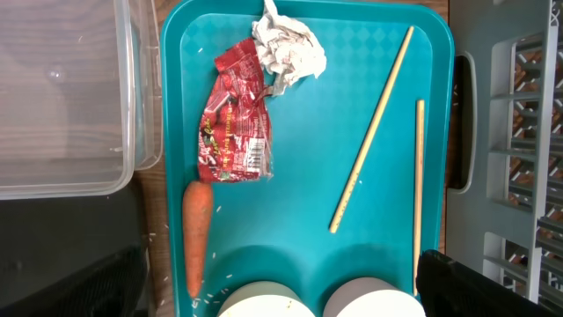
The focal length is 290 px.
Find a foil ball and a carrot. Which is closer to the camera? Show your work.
Foil ball: at (286, 48), depth ≈ 24.8 cm
Carrot: at (197, 233), depth ≈ 28.7 cm
Compare the depths: 24.8 < 28.7
Answer: foil ball
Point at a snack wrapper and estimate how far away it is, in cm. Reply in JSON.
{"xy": [235, 123], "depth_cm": 27.8}
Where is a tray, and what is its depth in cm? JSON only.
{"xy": [386, 219], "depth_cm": 33.9}
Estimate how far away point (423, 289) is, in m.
0.091
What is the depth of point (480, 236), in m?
0.307
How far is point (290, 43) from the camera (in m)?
0.249
